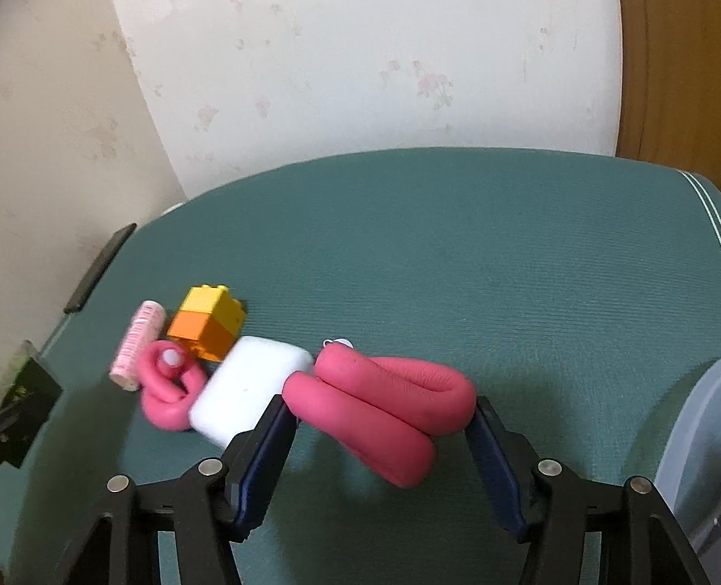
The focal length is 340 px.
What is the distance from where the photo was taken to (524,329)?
159mm

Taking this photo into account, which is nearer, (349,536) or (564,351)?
(349,536)

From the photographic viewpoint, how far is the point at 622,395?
11.9 cm

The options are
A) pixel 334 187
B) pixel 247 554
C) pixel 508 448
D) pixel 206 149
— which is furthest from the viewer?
pixel 206 149

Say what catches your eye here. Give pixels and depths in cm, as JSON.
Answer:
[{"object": "folded pink foam tube", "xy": [383, 407], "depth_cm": 9.7}]

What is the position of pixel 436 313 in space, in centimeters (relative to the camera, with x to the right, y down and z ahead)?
(4.1, 1.1, 18.0)

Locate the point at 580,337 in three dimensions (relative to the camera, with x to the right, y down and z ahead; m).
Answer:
(0.114, 0.022, 0.146)

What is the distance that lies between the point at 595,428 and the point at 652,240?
14.4cm

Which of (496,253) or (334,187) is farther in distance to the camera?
(334,187)

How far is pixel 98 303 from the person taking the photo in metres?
0.32

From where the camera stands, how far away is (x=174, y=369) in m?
0.17

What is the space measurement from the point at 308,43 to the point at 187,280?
396mm

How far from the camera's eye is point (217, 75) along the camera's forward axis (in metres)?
0.45

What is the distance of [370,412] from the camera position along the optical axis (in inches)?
3.74

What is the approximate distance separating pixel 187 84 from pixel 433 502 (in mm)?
667

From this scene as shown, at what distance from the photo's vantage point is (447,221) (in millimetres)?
218

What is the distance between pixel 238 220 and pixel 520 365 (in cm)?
26.1

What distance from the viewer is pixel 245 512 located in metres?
0.06
